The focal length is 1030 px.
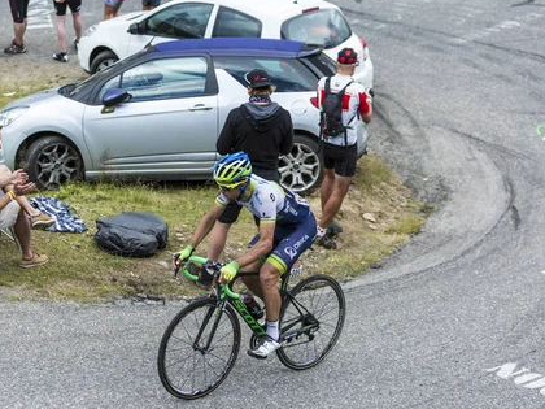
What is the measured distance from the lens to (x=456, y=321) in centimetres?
913

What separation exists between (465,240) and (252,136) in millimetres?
3297

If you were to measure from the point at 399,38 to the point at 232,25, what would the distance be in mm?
5555

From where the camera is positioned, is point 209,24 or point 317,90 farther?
point 209,24

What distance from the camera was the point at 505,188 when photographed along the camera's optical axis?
12.8 metres

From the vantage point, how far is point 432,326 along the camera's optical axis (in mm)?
8998

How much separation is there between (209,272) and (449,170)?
6.82 m

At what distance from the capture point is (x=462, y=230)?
38.2 feet

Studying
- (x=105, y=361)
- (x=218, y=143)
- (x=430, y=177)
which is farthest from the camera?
(x=430, y=177)

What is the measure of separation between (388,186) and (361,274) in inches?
109

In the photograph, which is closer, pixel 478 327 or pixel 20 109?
pixel 478 327

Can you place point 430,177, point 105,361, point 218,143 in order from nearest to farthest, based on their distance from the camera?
point 105,361 → point 218,143 → point 430,177

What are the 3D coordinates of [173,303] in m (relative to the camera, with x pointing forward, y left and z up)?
(9.09, 0.88, -0.87)

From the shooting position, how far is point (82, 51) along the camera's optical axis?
15197 mm

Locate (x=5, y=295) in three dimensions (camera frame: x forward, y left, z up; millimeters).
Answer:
(8712, 2276, -775)

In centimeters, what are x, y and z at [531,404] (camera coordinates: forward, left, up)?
(764, -191, -148)

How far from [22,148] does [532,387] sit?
6201 mm

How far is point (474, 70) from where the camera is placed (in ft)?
55.6

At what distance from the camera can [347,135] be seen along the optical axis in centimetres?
1046

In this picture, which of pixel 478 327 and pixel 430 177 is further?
pixel 430 177

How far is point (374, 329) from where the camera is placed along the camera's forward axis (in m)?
8.89

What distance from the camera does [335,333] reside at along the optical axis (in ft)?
27.3

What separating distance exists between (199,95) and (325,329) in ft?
13.2
